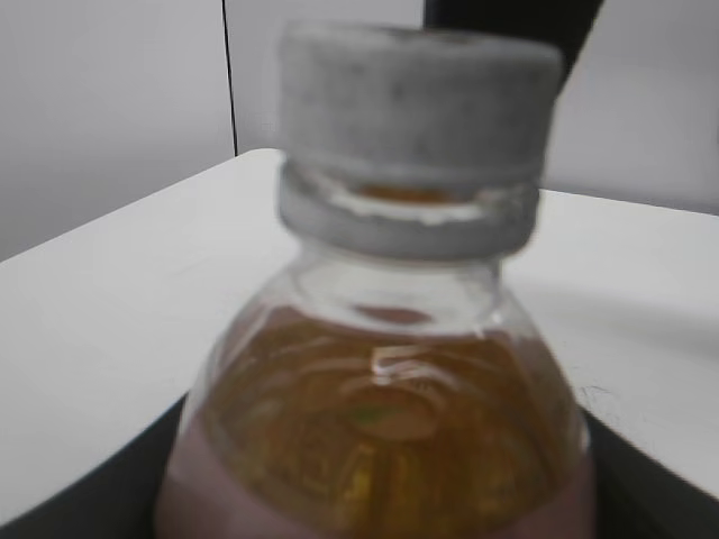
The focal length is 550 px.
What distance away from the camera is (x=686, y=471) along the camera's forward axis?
277mm

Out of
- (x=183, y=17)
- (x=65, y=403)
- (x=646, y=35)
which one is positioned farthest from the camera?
(x=183, y=17)

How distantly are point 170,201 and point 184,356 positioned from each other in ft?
0.870

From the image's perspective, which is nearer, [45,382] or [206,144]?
[45,382]

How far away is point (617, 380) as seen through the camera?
0.337 metres

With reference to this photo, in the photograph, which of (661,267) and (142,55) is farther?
(142,55)

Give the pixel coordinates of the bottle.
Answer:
(382, 427)

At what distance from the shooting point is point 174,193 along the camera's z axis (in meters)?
0.587

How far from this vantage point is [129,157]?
2.095 ft

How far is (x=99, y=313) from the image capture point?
387 mm

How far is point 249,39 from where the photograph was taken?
2.271ft

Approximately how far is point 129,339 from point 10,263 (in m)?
0.162

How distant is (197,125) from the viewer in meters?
0.706

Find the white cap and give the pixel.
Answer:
[418,112]

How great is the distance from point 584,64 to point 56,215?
0.569 meters

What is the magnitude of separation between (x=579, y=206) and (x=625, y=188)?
0.226 ft

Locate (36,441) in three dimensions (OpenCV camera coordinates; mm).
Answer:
(-164, 97, 283)

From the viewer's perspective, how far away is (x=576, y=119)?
1.964ft

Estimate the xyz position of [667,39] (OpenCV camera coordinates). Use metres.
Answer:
(0.296, -0.203, 0.535)
